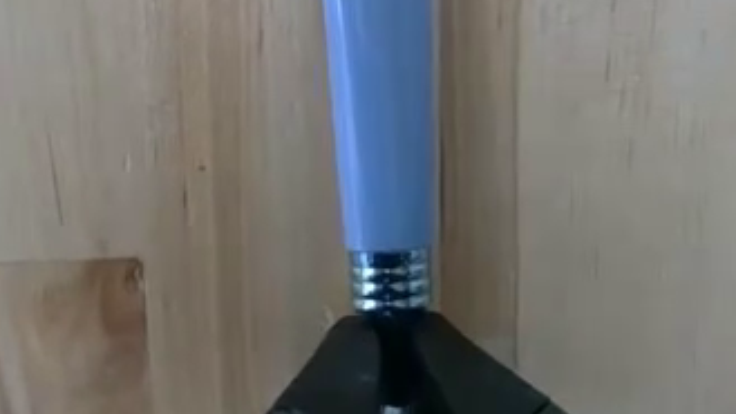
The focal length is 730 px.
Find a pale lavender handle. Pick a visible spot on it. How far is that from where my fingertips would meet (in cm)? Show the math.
Where the fingertips would meet: at (389, 349), depth ≈ 11.0 cm
Pale lavender handle: at (374, 39), depth ≈ 9.5 cm
Ahead = object depth - fingertip depth = 9.5 - 11.0 = -1.5 cm
Right of the fingertips ≈ -0.3 cm
Down from the fingertips ≈ -4.3 cm
Distance = √(ahead² + right² + down²) = √((-1.5)² + (-0.3)² + (-4.3)²) = 4.6 cm
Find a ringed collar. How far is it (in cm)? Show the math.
Pixel: (385, 278)
Edges: (352, 281), (428, 278)
Apparent size = √((428 - 352)² + (281 - 278)²) = 76 px
Actual size ≈ 1.1 cm
Distance from the camera = focal length × actual size / apparent size = 730 × 1.1 / 76 = 10.6 cm
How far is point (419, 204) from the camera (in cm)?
9.9
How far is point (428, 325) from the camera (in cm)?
9.9
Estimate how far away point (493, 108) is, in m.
0.11
